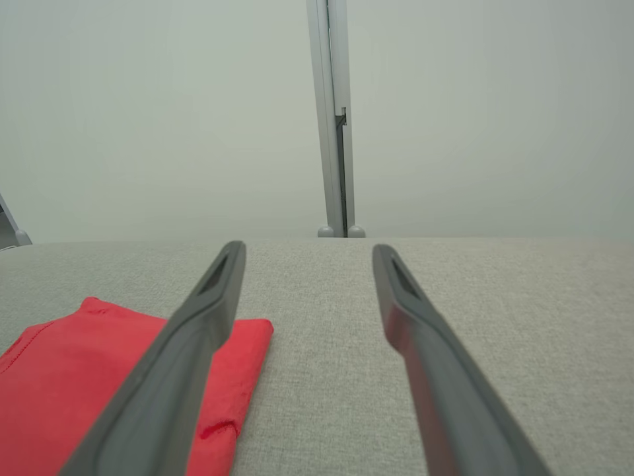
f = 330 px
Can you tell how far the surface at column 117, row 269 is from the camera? 16.1 inches.
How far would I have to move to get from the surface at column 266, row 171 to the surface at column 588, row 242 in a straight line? 22.1 inches.
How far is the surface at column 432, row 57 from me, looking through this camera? 21.4 inches.
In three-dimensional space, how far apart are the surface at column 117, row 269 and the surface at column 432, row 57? 23.3 inches.
